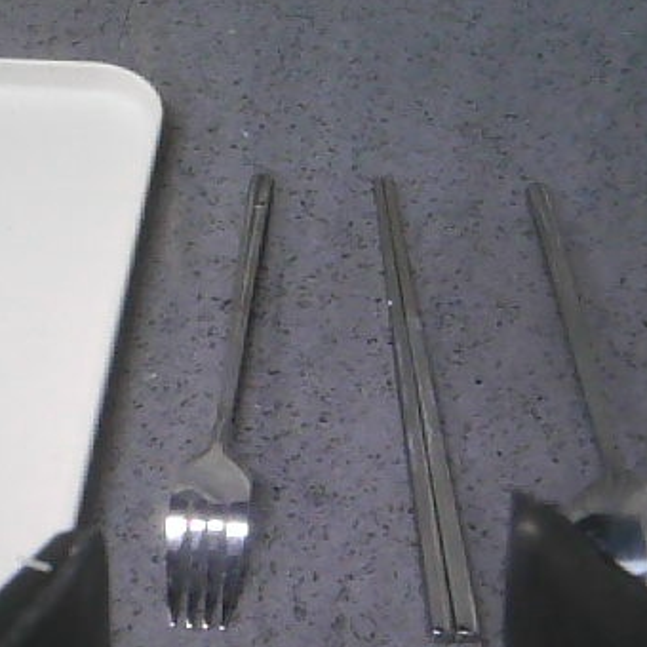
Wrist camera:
- Suppose the image were accidentally flipped horizontally. Would the spoon located at 619,510 then show up to the left or right of the fork located at 210,495?
= left
- Which way could the spoon located at 619,510 slide in the image and risk hitting the fork located at 210,495, left or right?
= left
